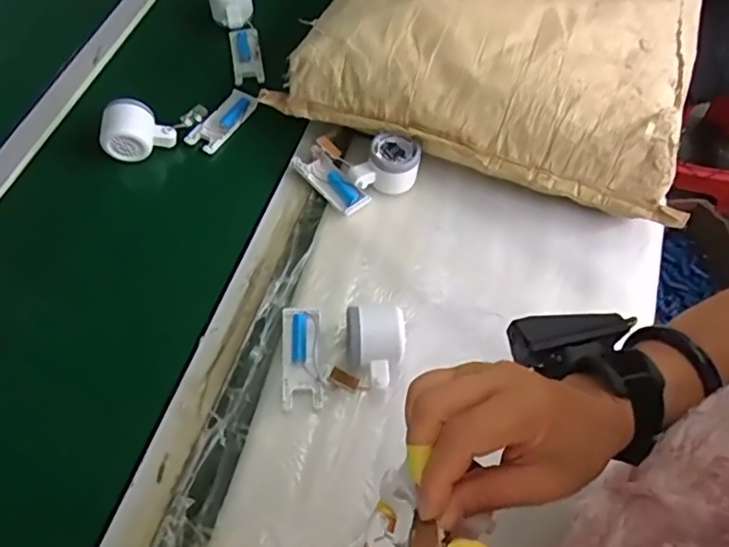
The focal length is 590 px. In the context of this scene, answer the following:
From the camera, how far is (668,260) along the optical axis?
1360mm

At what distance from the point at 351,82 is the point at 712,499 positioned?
0.529m

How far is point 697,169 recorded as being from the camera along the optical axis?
4.793 feet

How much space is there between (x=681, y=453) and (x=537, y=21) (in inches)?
20.30

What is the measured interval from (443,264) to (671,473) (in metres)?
0.373

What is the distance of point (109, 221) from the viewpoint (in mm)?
792

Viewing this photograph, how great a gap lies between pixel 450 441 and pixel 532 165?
439 millimetres

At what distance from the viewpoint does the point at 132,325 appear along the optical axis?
2.774 feet

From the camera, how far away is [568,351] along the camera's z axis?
362 millimetres

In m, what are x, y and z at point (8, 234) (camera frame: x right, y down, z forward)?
(-0.463, -0.051, 0.765)

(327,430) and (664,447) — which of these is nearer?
(664,447)

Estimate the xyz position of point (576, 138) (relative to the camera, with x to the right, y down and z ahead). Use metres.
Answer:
(0.225, -0.143, 0.624)

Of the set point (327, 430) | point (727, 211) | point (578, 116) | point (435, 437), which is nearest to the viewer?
point (435, 437)

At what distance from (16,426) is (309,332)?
1.554 feet

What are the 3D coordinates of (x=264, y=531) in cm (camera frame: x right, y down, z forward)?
(-8.8, 22.5, 51.4)

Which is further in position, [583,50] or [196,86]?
[196,86]

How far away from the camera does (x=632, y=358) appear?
33.9 centimetres

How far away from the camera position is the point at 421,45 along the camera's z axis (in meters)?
0.638

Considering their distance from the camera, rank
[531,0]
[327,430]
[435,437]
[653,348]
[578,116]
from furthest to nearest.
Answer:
[531,0]
[578,116]
[327,430]
[653,348]
[435,437]

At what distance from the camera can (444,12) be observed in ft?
2.118

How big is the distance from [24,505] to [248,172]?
0.519 meters

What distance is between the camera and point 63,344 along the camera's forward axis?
82.3 cm

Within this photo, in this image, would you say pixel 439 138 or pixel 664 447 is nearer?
pixel 664 447
